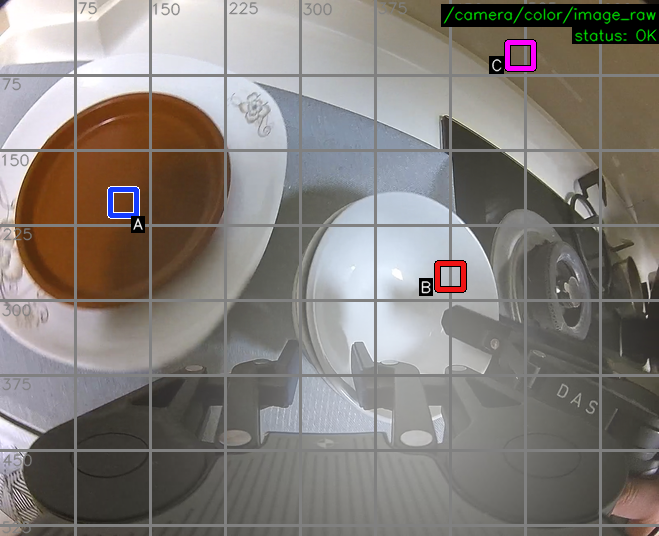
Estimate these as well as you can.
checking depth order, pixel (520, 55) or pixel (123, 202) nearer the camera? Pixel (123, 202)
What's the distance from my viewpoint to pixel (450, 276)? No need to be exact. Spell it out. One hundred seventy-two millimetres
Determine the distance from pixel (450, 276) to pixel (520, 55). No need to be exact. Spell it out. Three hundred thirty-six millimetres
